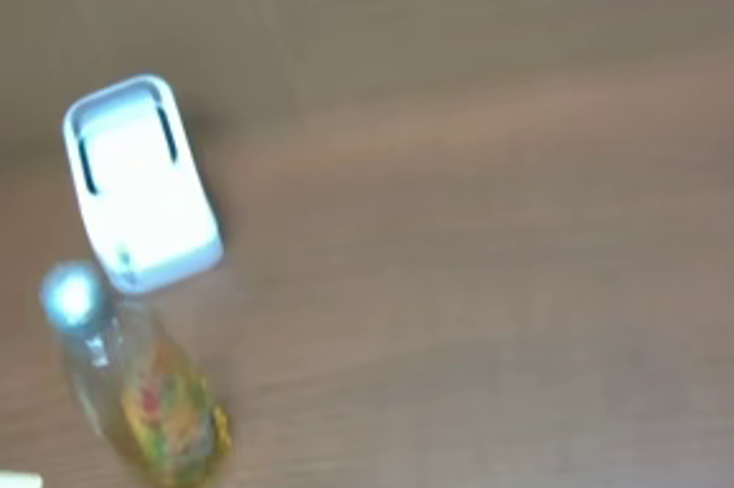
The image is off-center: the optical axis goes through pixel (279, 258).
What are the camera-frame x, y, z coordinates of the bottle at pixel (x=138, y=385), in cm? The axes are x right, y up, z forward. [-7.2, -6.6, 42.3]
